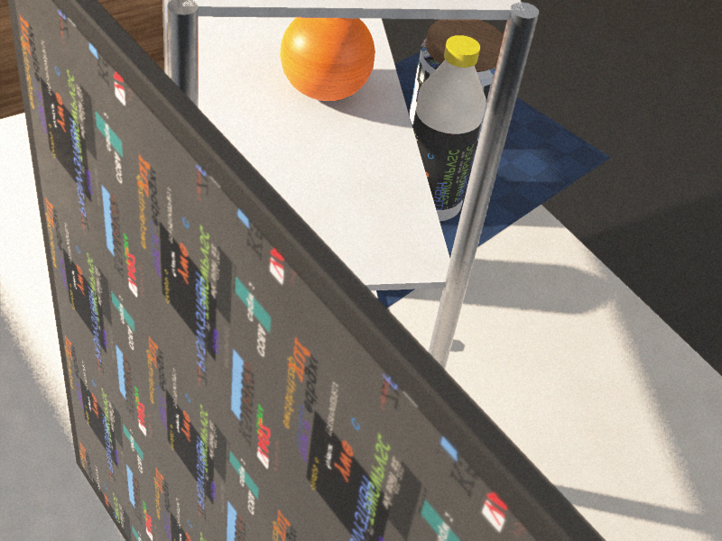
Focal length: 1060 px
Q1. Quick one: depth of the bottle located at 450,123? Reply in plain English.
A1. The bottle located at 450,123 sits about 95.3 cm away.

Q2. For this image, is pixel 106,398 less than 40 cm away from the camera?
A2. No

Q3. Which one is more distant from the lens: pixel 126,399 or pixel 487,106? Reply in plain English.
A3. It's pixel 487,106.

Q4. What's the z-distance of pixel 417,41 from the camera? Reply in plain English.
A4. Approximately 284.4 cm.

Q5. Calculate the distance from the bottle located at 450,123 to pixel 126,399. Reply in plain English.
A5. Roughly 53.7 cm in a straight line.

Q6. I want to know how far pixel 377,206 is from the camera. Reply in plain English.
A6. I'd estimate 73.3 cm.

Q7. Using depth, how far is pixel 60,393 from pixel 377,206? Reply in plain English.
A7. Looks like 31.3 cm.

